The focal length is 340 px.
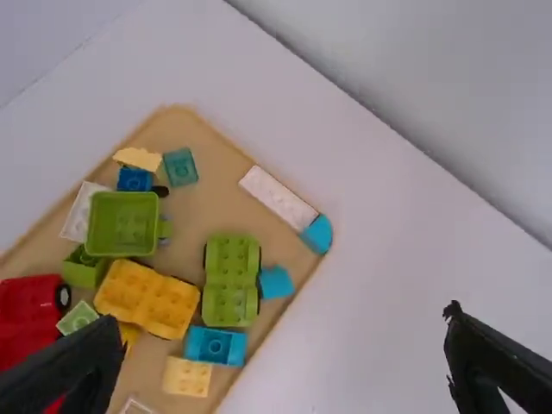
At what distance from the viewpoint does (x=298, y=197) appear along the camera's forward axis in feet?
1.310

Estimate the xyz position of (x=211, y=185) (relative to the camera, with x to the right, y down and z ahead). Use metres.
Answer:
(-0.085, -0.029, 0.399)

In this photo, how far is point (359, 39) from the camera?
0.415m

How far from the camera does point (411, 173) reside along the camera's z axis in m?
0.452

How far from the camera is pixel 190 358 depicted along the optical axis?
330mm

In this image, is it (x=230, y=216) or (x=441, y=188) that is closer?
(x=230, y=216)

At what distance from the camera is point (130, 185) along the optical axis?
0.354 metres

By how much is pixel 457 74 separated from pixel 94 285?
1.465 feet

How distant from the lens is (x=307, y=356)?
0.371 metres

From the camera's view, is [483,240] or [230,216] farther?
[483,240]

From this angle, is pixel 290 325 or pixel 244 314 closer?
pixel 244 314

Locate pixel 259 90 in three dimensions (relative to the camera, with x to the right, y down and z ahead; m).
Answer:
(-0.032, -0.159, 0.447)

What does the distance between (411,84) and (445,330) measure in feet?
1.002

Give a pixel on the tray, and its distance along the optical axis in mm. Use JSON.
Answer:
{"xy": [207, 203], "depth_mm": 393}

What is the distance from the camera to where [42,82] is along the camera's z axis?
0.402m

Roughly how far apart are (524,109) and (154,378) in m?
0.476

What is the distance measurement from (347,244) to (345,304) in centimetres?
7.0

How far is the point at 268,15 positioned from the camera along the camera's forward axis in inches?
18.84
